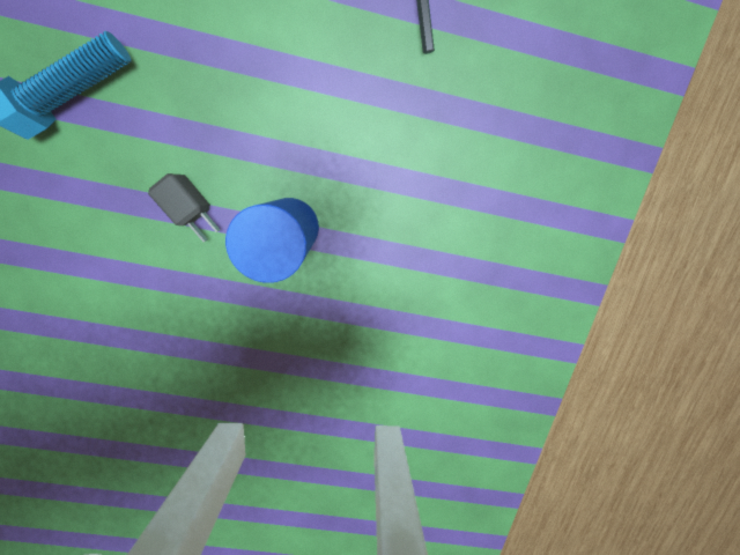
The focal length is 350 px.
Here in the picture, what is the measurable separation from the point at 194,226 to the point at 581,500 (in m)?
1.63

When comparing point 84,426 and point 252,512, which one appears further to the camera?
point 252,512

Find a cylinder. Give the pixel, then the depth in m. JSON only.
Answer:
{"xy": [272, 238], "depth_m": 0.198}

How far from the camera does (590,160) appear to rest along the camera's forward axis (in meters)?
0.28

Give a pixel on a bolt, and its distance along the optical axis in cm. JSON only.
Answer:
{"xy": [58, 84], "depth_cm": 22.7}

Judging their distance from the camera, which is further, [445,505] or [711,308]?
[711,308]

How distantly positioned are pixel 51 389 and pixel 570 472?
1508 millimetres

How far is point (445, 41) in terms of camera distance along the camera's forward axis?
25.1cm

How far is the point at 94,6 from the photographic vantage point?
23.5cm

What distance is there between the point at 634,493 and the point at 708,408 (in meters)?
0.41

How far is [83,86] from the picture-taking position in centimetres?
23.4

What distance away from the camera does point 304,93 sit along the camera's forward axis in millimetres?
255

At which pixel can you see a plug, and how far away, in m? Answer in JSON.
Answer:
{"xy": [182, 201], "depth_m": 0.248}

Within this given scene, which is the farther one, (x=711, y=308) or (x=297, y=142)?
(x=711, y=308)

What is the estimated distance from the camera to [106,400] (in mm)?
314

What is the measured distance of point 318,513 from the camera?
36.1 centimetres

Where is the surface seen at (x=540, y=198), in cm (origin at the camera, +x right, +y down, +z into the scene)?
(14.0, -6.5, 28.5)

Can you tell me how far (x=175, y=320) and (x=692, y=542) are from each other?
6.805 ft

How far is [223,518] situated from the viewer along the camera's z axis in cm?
35.6

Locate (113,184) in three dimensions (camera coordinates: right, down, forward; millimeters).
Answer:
(-195, -71, 265)
